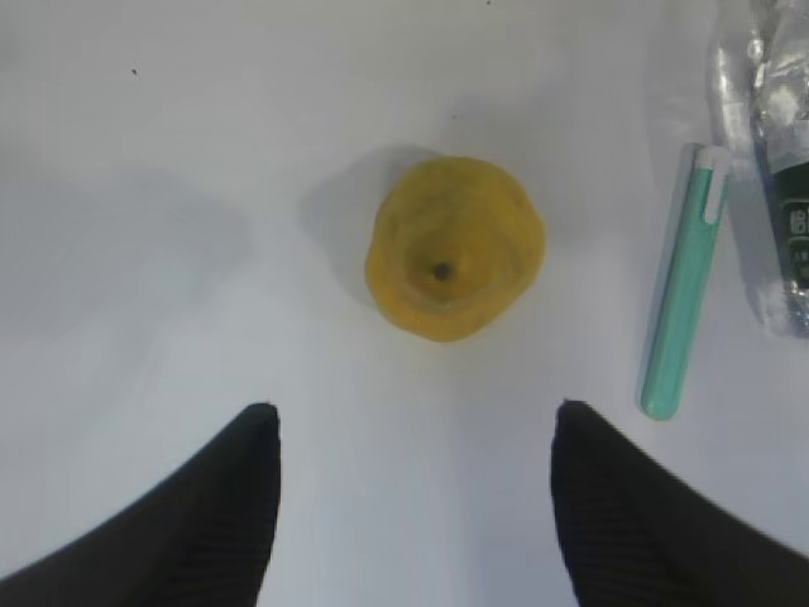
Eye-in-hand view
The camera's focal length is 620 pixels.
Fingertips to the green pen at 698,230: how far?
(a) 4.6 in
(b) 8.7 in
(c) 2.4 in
(b) 8.7 in
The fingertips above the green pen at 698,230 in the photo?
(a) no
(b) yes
(a) no
